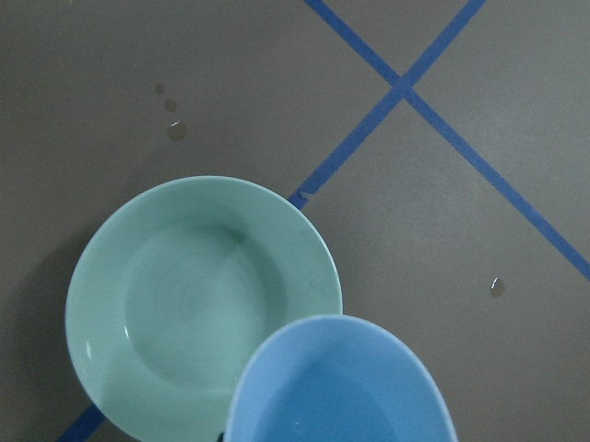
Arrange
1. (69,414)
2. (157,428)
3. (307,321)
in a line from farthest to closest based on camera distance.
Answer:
(69,414) > (157,428) > (307,321)

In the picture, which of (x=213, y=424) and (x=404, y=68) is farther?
(x=404, y=68)

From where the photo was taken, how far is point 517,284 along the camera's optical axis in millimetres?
280

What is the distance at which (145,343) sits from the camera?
21.8 centimetres

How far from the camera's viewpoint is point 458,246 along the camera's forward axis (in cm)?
27.5

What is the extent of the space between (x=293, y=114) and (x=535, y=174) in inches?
6.95

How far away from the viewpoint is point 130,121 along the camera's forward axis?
9.48 inches

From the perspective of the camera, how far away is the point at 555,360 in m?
0.277

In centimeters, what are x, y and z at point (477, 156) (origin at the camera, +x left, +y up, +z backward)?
(-12.4, 4.3, -29.0)

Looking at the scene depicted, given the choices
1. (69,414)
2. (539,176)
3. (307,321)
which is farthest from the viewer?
(539,176)

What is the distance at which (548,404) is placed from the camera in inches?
10.64

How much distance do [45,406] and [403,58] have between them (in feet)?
0.963

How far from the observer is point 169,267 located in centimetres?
22.8

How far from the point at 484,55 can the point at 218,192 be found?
0.744ft

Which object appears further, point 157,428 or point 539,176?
point 539,176

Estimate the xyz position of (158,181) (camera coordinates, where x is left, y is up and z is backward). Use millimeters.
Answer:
(77, 21, -238)

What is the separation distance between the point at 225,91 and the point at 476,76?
0.178 meters

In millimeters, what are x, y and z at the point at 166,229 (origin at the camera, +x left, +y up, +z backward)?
(68, -5, -223)

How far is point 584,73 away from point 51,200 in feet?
1.248

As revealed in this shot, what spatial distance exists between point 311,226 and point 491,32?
22.4 cm

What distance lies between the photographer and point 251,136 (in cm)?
25.6

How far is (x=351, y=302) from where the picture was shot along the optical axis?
25.2cm

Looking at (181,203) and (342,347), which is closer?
(342,347)
